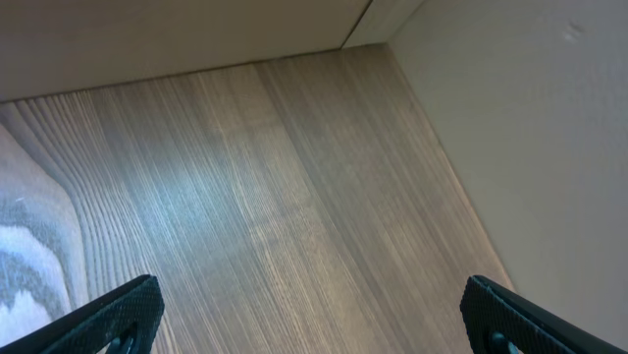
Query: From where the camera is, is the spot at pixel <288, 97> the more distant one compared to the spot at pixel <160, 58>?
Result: yes
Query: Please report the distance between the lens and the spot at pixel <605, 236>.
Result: The camera is 418 millimetres from the spot at pixel <605, 236>.
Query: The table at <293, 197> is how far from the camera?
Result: I'd say 450 millimetres.
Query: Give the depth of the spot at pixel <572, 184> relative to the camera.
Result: The spot at pixel <572, 184> sits about 434 millimetres away.
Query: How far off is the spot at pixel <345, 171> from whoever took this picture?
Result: I'd say 496 millimetres.
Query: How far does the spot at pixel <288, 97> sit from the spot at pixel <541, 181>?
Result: Estimated: 398 millimetres.
